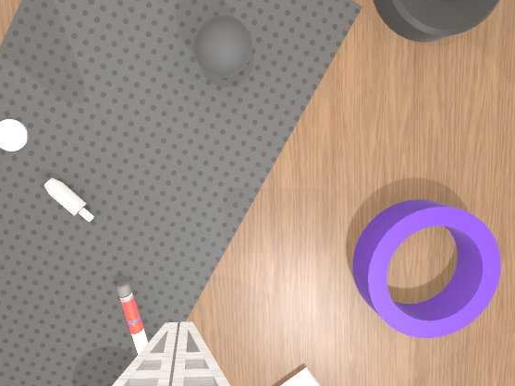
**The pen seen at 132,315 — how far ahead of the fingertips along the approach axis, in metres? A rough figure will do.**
The pen seen at 132,315 is 0.12 m ahead.

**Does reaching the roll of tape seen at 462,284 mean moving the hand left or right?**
I'm going with right.

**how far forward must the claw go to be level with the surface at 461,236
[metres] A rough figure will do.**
It's 0.12 m.

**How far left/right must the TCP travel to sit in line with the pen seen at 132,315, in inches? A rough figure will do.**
It comes to 2 in left.

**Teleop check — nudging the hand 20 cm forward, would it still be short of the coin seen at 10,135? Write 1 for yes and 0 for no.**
0

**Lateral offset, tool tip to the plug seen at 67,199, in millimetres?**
Close to 87 mm left.

